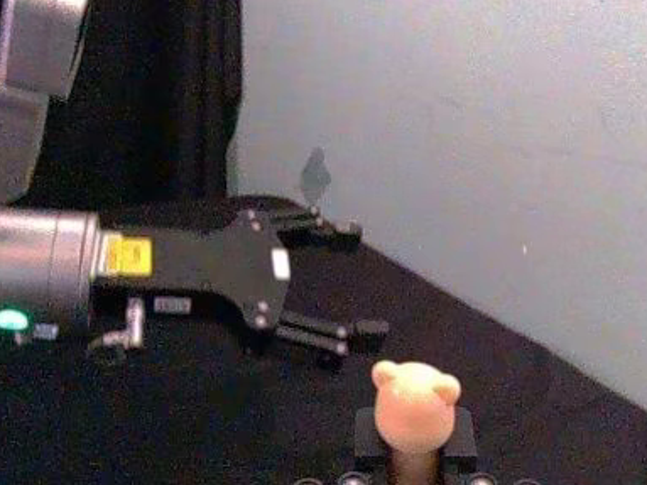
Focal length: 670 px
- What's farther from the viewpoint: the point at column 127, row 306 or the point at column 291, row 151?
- the point at column 291, row 151
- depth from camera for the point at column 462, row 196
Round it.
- 0.63 m
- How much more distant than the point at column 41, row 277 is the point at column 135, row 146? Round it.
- 0.64 m
